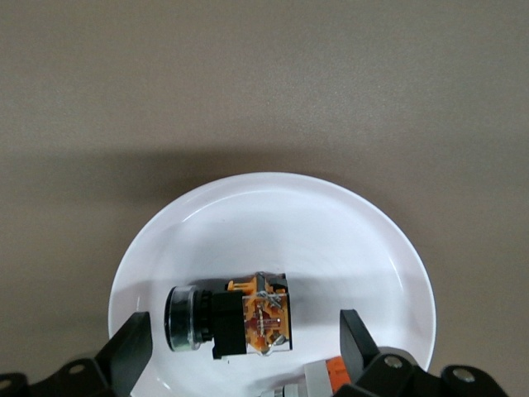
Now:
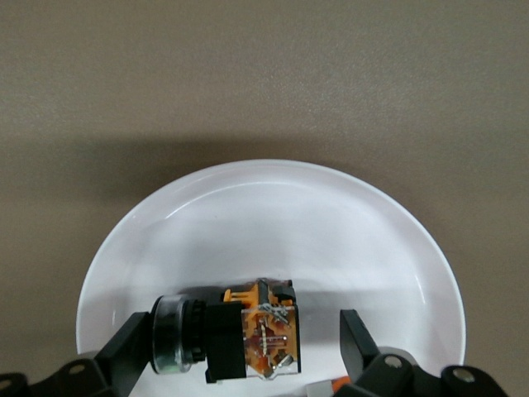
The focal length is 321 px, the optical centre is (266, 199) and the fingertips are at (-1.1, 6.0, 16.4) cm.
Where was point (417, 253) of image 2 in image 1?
[393, 248]
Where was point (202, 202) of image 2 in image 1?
[212, 208]
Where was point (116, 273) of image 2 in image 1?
[140, 268]
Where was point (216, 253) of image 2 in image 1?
[223, 250]
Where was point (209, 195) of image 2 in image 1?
[218, 202]
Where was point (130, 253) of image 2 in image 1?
[152, 252]
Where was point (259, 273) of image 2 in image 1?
[259, 266]
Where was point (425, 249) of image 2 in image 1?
[400, 244]
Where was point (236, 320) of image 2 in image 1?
[238, 305]
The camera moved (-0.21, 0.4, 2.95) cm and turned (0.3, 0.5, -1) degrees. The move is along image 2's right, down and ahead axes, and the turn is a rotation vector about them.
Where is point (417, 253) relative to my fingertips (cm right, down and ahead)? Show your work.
Match in image 1: (393, 248)
Lens distortion: small
Corrected for the turn = (393, 248) rotated by (-0.3, -0.5, 1) degrees = (389, 252)
Shift in x = 389 - 417 = -28 px
Pixels from centre = 389 - 266 = 123 px
Depth = (focal length * move right - pixels from centre * move ahead) / shift = (321 * (-0.21) - 123 * 2.95) / (-28) = (-67.41 - 362.85) / (-28) = -430.26 / (-28) = 15.4 cm
Right of the camera = (x - centre x) * depth / focal length = (417 - 266) * 15.4 / 321 = 7.2 cm
Down from the camera = (y - centre y) * depth / focal length = (253 - 199) * 15.4 / 321 = 2.6 cm
From the fingertips = (right, down, depth) - fingertips = (7.2, 2.6, 15.4) - (-1.1, 6.0, 16.4) = (8.3, -3.4, -1.0) cm
If I closed now, would that point be between the fingertips? no
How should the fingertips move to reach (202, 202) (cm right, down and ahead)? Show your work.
Match in image 1: (212, 208)
Lens distortion: small
Corrected for the turn = (212, 208) rotated by (-0.3, -0.5, 1) degrees = (209, 209)
Shift in x = 209 - 202 = 7 px, too small to triangulate
Estimated depth ≈ 15.1 cm
Right of the camera = (x - centre x) * depth / focal length = (202 - 266) * 15.1 / 321 = -3.0 cm
Down from the camera = (y - centre y) * depth / focal length = (202 - 199) * 15.1 / 321 = 0.1 cm
From the fingertips = (right, down, depth) - fingertips = (-3.0, 0.1, 15.1) - (-1.1, 6.0, 16.4) = (-1.9, -5.9, -1.3) cm
If I closed now, would that point be between the fingertips? no
